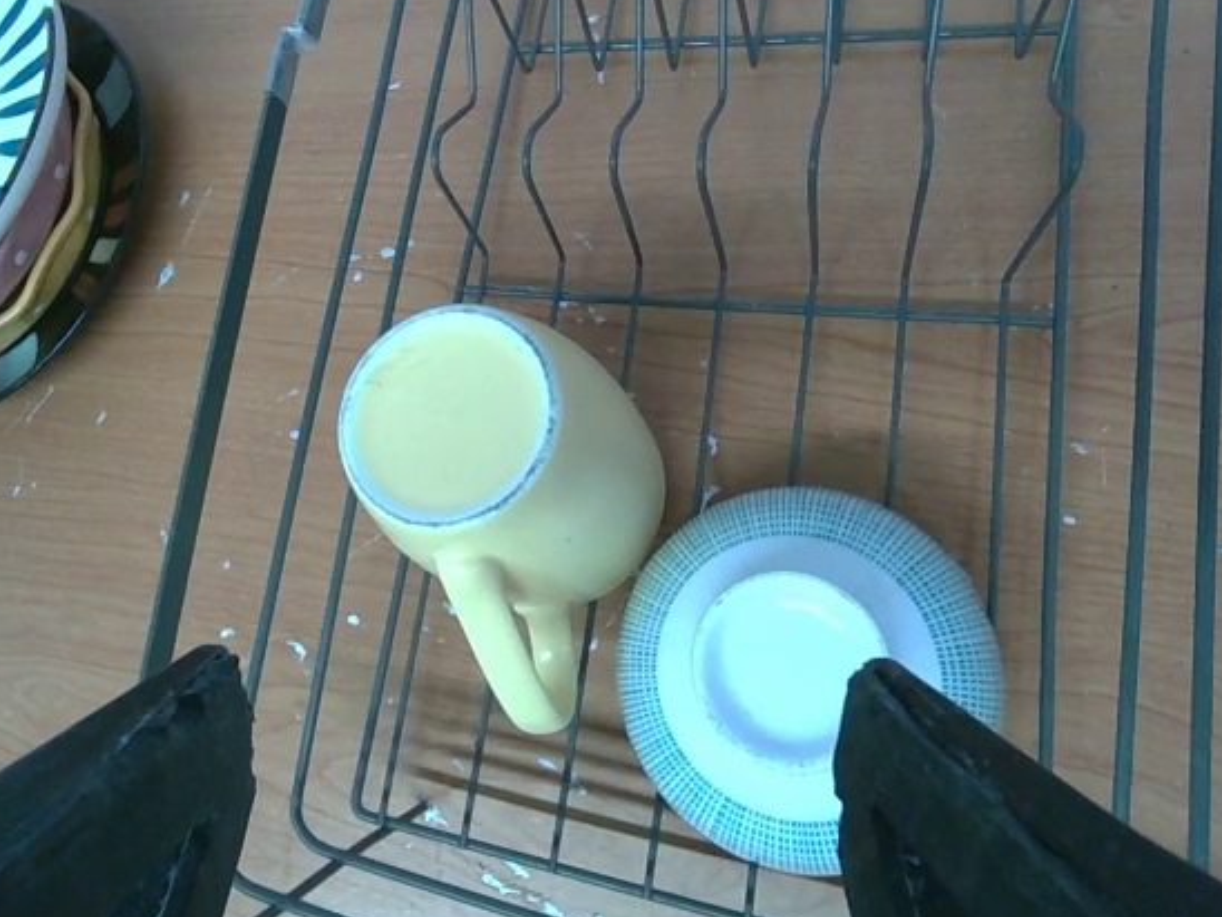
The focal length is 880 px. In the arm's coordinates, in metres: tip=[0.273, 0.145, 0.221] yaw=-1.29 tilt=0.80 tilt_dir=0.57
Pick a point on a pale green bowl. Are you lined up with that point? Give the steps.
Pale green bowl: pixel (803, 670)
Spot straight below the gripper: (704, 654)
Error right in the picture: about 0.024 m
Error up in the picture: about -0.003 m
Picture right, in the arm's axes = (cos(yaw), sin(yaw)) = (cos(-1.29), sin(-1.29)) = (0.277, -0.961)
Picture up, in the arm's axes = (-sin(yaw), cos(yaw)) = (0.961, 0.277)
Move = error right * picture right + error up * picture up = 0.024 * (0.277, -0.961) + (-0.003) * (0.961, 0.277) = (0.004, -0.024) m
Target = tip + move = (0.273, 0.145) + (0.004, -0.024) = (0.277, 0.121) m
Length of the move = sqrt(0.004^2 + (-0.024)^2) = 0.024 m
Lined up (within 0.02 m)? 0.024 >= 0.02, so no
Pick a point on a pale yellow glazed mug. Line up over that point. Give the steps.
Pale yellow glazed mug: pixel (491, 451)
Spot straight below the gripper: (704, 654)
Error right in the picture: about -0.042 m
Error up in the picture: about 0.046 m
Picture right, in the arm's axes = (cos(yaw), sin(yaw)) = (cos(-1.29), sin(-1.29)) = (0.277, -0.961)
Picture up, in the arm's axes = (-sin(yaw), cos(yaw)) = (0.961, 0.277)
Move = error right * picture right + error up * picture up = -0.042 * (0.277, -0.961) + 0.046 * (0.961, 0.277) = (0.033, 0.053) m
Target = tip + move = (0.273, 0.145) + (0.033, 0.053) = (0.306, 0.198) m
Length of the move = sqrt(0.033^2 + 0.053^2) = 0.062 m
Lined up before the move (within 0.02 m)? 0.062 >= 0.02, so no
